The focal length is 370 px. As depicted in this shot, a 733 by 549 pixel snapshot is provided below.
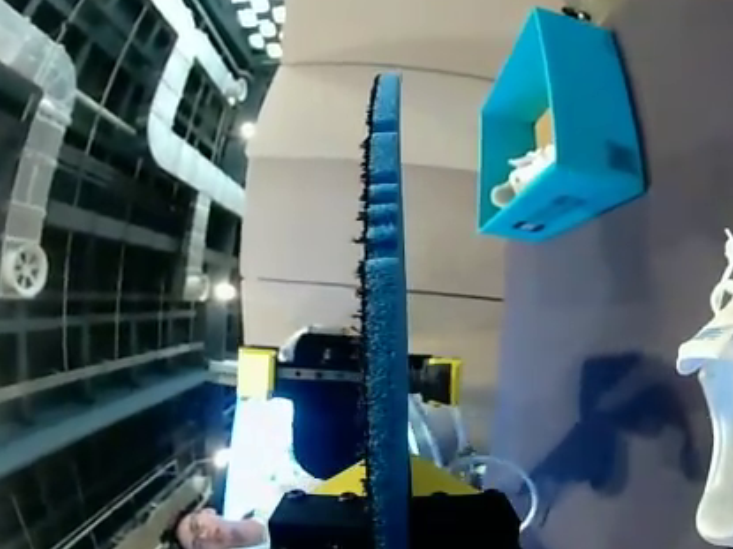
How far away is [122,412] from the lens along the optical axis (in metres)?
5.50

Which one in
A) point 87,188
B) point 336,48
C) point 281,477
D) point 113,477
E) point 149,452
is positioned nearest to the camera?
point 281,477

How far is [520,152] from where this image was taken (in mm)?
759

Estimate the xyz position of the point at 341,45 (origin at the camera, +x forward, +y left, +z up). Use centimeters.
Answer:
(201.7, 18.0, 144.8)

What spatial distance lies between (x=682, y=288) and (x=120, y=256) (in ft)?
23.41

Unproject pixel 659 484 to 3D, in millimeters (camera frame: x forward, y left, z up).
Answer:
(266, -325, -224)

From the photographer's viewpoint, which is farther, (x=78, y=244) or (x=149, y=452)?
(x=149, y=452)

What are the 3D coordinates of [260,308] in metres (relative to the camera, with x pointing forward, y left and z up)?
(2.082, 0.612, -0.183)

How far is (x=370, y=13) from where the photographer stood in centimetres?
189.9

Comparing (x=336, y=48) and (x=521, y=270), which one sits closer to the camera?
(x=521, y=270)

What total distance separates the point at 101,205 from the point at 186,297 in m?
2.90

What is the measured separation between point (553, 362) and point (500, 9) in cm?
227.9

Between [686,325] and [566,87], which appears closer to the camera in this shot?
[686,325]

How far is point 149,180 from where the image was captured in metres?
5.96

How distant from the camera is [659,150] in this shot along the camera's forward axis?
0.34 metres

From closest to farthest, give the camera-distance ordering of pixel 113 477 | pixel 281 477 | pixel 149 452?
1. pixel 281 477
2. pixel 113 477
3. pixel 149 452

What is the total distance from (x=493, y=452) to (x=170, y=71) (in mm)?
7120

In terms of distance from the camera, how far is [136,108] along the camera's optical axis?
5.16 m

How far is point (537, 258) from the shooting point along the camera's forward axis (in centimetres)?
73.8

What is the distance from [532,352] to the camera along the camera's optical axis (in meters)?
0.72

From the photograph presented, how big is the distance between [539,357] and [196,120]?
7.55 meters

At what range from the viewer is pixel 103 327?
5.37 meters

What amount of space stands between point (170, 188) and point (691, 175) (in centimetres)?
771.0
